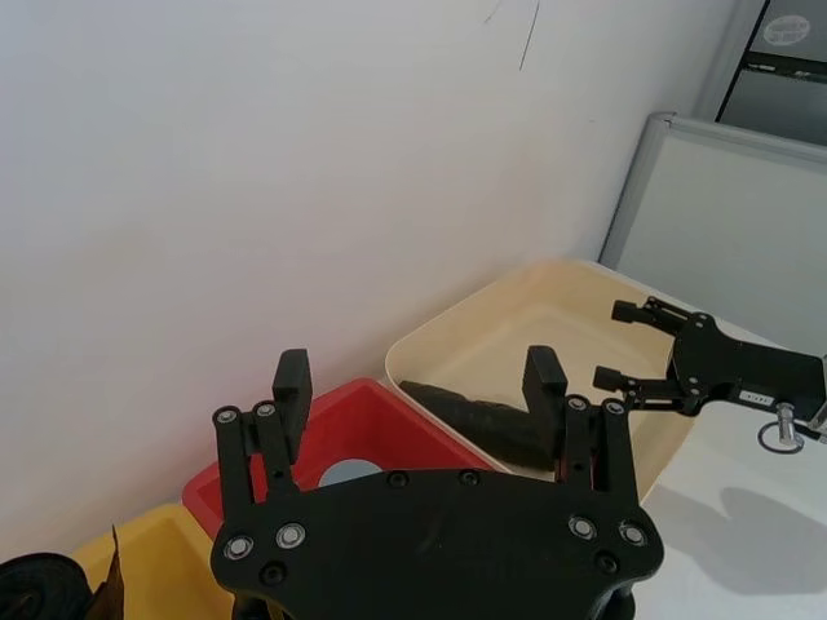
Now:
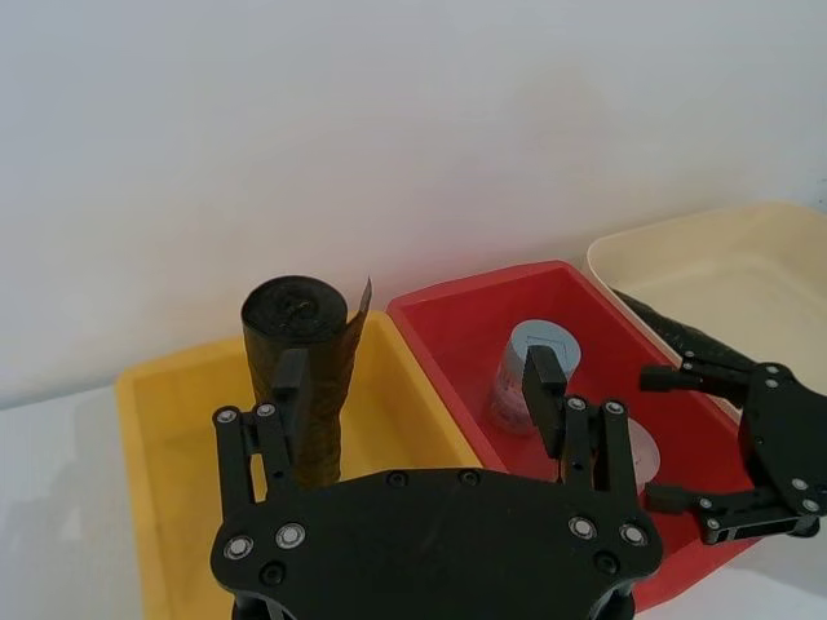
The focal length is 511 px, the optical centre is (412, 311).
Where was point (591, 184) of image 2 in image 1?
[372, 295]
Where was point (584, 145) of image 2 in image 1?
[353, 266]
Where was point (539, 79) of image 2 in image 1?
[286, 225]
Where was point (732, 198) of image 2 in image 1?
[505, 265]
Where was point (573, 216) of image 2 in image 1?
[365, 327]
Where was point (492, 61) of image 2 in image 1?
[230, 223]
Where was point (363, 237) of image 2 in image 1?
[135, 424]
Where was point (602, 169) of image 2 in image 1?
[379, 280]
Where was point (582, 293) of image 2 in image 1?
[388, 407]
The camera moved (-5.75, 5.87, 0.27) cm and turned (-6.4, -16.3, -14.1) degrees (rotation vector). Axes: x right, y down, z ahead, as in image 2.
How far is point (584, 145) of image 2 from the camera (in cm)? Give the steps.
Same point in image 1: (353, 266)
Lens distortion: small
With the camera's turn undone = (353, 266) rotated by (6.4, 16.3, 14.1) degrees = (519, 212)
Shift in y = 212 − 145 = 67 px
Pixels from centre = 212 − 311 = -99 px
Depth = (focal length × move down − pixels from centre × move ahead) ÷ shift = (511 × 5.87 − (-99) × 0.27) ÷ 67 = (2999.57 − (-26.73)) ÷ 67 = 3026.3 ÷ 67 = 45.2 cm
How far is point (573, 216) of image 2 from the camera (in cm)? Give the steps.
Same point in image 1: (365, 327)
Lens distortion: small
With the camera's turn undone = (365, 327) rotated by (6.4, 16.3, 14.1) degrees = (515, 276)
Shift in y = 276 − 216 = 60 px
Pixels from centre = 276 − 311 = -35 px
Depth = (focal length × move down − pixels from centre × move ahead) ÷ shift = (511 × 5.87 − (-35) × 0.27) ÷ 60 = (2999.57 − (-9.45)) ÷ 60 = 3009.02 ÷ 60 = 50.2 cm
